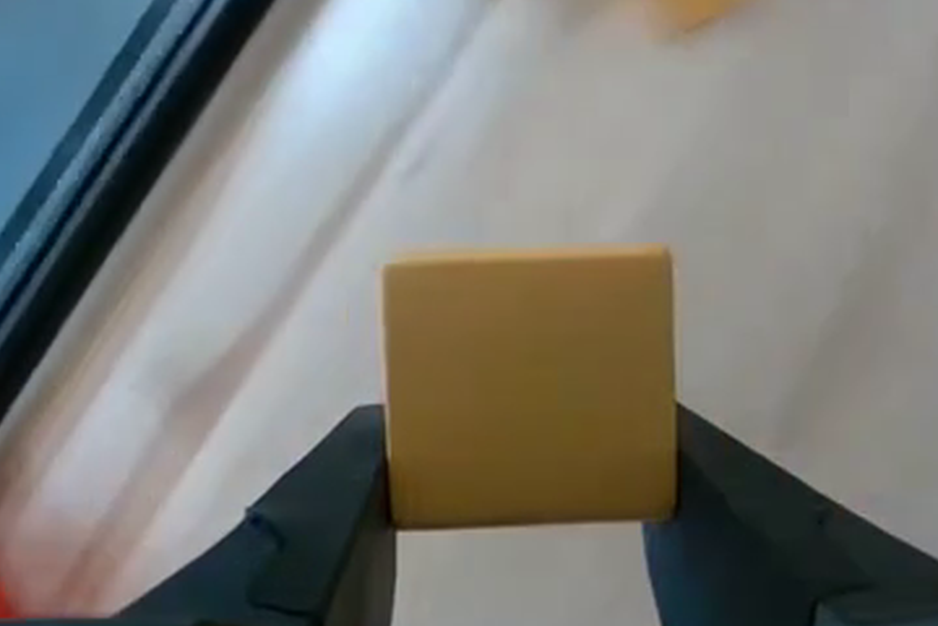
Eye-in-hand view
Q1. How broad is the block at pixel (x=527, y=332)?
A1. 0.030 metres or so.

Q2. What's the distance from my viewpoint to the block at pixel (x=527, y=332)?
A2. About 0.090 metres from the camera.

